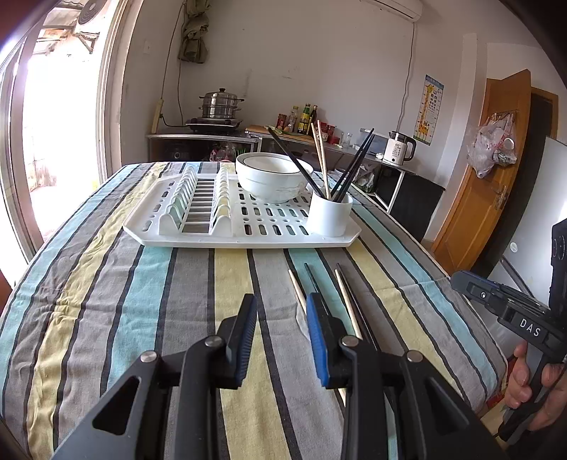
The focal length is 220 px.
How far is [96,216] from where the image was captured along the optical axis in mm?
297

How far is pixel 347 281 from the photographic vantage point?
0.911 ft

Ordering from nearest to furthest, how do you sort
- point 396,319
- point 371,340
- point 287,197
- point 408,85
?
point 371,340, point 396,319, point 287,197, point 408,85

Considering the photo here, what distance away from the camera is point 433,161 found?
165.1 cm

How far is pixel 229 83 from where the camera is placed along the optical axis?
132.2 cm

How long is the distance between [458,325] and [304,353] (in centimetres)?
25.4

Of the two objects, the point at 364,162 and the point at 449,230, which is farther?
the point at 449,230

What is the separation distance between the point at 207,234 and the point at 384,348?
268 mm

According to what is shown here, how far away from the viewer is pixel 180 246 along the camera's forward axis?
0.263 meters

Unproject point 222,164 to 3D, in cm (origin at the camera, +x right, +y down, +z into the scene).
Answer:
(-17.1, -23.5, 60.3)

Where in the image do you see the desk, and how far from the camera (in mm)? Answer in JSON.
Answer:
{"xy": [106, 317], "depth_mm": 161}

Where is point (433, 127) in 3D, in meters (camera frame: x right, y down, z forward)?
(1.443, -1.093, 1.459)

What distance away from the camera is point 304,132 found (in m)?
1.520

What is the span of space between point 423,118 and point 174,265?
219.3 centimetres

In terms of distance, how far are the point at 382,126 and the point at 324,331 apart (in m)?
1.946

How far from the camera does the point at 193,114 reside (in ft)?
4.696

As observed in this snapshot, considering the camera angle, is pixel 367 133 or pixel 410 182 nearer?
pixel 367 133

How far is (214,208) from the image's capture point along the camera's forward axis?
35.2 cm
